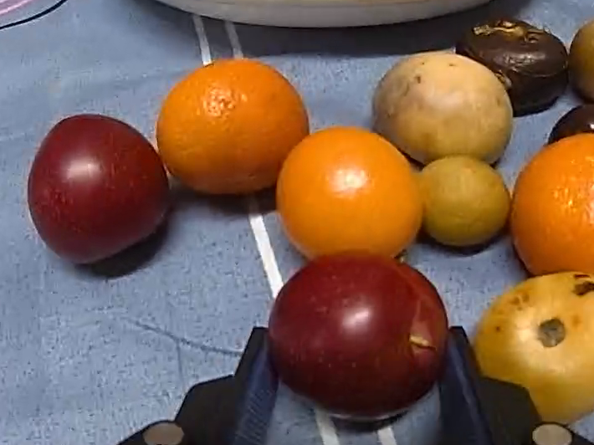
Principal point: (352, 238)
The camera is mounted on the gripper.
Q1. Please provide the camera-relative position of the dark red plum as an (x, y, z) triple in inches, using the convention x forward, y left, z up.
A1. (3.8, 0.0, -0.9)

